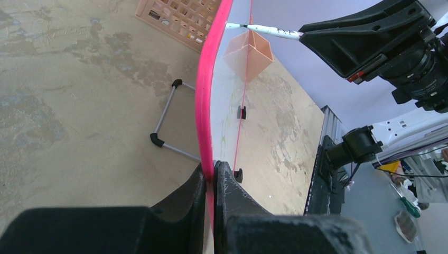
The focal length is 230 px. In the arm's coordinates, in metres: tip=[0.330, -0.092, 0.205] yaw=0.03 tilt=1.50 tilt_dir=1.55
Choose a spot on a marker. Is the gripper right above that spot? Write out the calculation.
Marker: pixel (283, 34)
Going straight down, the gripper lands at: (128, 229)
Error right in the picture ≈ 0.076 m
Error up in the picture ≈ 0.198 m
Picture right, in the arm's axes = (cos(yaw), sin(yaw)) = (cos(0.03), sin(0.03)) = (1.000, 0.030)
Picture up, in the arm's axes = (-sin(yaw), cos(yaw)) = (-0.030, 1.000)
Move = error right × picture right + error up × picture up = 0.076 × (1.000, 0.030) + 0.198 × (-0.030, 1.000) = (0.070, 0.200) m
New position = tip + move = (0.330, -0.092) + (0.070, 0.200) = (0.400, 0.108) m
Distance to move = √(0.070² + 0.200²) = 0.212 m
Lined up (within 0.02 m)? 0.212 ≥ 0.02, so no
